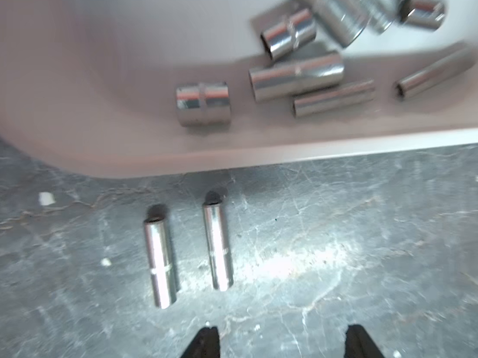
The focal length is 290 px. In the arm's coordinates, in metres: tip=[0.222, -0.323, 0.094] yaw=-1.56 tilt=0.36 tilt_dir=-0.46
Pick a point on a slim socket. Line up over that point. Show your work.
Slim socket: pixel (354, 93)
Spot straight below the gripper: (257, 244)
Error right in the picture ≈ 0.053 m
Error up in the picture ≈ 0.082 m
Picture right, in the arm's axes = (cos(yaw), sin(yaw)) = (cos(-1.56), sin(-1.56)) = (0.011, -1.000)
Picture up, in the arm's axes = (-sin(yaw), cos(yaw)) = (1.000, 0.011)
Move = error right × picture right + error up × picture up = 0.053 × (0.011, -1.000) + 0.082 × (1.000, 0.011) = (0.083, -0.052) m
Target = tip + move = (0.222, -0.323) + (0.083, -0.052) = (0.305, -0.375) m
Distance to move = √(0.083² + (-0.052)²) = 0.098 m
Lined up to begin with (within 0.02 m)? 0.098 ≥ 0.02, so no
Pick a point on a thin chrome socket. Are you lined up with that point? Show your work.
Thin chrome socket: pixel (297, 77)
Spot straight below the gripper: (257, 244)
Error right in the picture ≈ 0.019 m
Error up in the picture ≈ 0.089 m
Picture right, in the arm's axes = (cos(yaw), sin(yaw)) = (cos(-1.56), sin(-1.56)) = (0.011, -1.000)
Picture up, in the arm's axes = (-sin(yaw), cos(yaw)) = (1.000, 0.011)
Move = error right × picture right + error up × picture up = 0.019 × (0.011, -1.000) + 0.089 × (1.000, 0.011) = (0.089, -0.018) m
Target = tip + move = (0.222, -0.323) + (0.089, -0.018) = (0.311, -0.341) m
Distance to move = √(0.089² + (-0.018)²) = 0.091 m
Lined up (within 0.02 m)? 0.091 ≥ 0.02, so no
